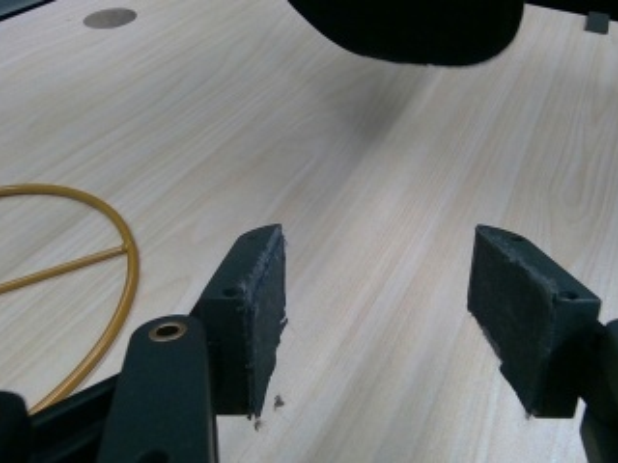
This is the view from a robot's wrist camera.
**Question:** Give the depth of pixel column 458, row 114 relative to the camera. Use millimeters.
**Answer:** around 306 millimeters

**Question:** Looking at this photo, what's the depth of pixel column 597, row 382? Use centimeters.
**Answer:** around 6.7 centimeters

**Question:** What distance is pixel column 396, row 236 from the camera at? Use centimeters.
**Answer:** around 23.1 centimeters

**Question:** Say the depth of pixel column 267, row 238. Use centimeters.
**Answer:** around 9.7 centimeters

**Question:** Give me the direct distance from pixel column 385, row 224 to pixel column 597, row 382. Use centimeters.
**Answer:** around 17.1 centimeters

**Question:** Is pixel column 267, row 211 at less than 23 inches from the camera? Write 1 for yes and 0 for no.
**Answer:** 1

